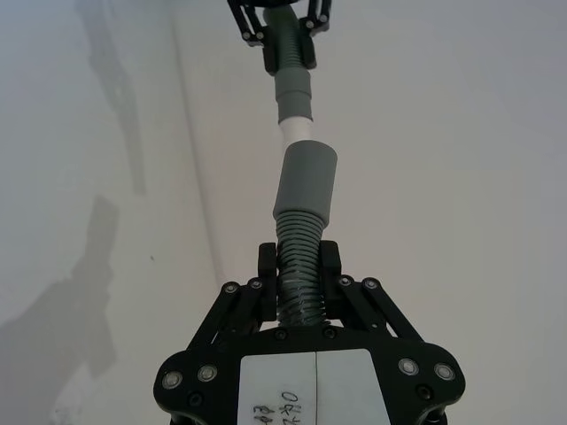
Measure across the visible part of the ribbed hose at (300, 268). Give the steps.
True size: about 1.8 cm
Edges: (279, 269), (318, 268)
Size in the image = sqrt((318 - 279)^2 + (269 - 268)^2) = 39 px
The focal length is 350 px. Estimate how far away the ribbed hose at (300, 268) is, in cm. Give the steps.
Depth = focal length * true size / size in the image = 350 * 1.8 / 39 = 16.2 cm
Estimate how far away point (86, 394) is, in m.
0.232
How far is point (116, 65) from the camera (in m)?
0.373
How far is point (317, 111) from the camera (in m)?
0.557
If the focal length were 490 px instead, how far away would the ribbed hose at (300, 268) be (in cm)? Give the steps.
Depth = focal length * true size / size in the image = 490 * 1.8 / 39 = 22.6 cm
